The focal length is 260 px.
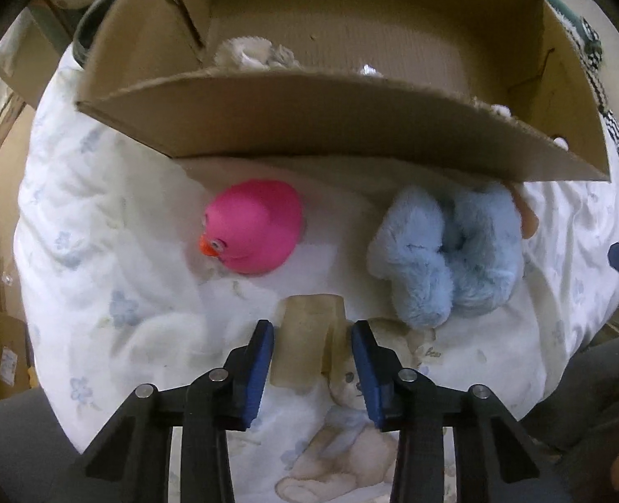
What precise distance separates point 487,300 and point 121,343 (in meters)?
0.198

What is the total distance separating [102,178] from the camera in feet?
0.398

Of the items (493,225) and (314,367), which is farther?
(314,367)

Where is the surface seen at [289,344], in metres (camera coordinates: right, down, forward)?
(-0.010, 0.045, 0.119)

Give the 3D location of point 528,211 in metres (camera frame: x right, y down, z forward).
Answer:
(0.175, -0.033, 0.146)

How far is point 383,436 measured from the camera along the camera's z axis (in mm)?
115

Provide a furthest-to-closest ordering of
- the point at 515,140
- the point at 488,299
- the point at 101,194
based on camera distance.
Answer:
1. the point at 101,194
2. the point at 488,299
3. the point at 515,140

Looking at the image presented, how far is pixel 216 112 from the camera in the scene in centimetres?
7.0

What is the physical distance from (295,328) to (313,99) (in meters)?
0.099

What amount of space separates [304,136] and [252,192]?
1.30 inches

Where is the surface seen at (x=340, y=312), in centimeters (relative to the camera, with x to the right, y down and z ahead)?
(1.5, 3.0, 12.5)

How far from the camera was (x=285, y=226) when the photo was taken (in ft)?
0.366

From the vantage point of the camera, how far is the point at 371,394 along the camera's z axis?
0.071m

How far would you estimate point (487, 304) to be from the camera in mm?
101

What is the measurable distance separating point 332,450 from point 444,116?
16.5 cm

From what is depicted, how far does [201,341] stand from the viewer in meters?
0.117

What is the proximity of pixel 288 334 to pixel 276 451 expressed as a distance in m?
0.071

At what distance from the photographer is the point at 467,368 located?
0.129 meters

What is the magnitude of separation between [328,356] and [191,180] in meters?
0.119

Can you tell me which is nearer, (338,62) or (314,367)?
(314,367)

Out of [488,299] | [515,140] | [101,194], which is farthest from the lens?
[101,194]

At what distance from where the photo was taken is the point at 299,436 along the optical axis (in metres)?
0.112

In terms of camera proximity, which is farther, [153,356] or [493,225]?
[153,356]
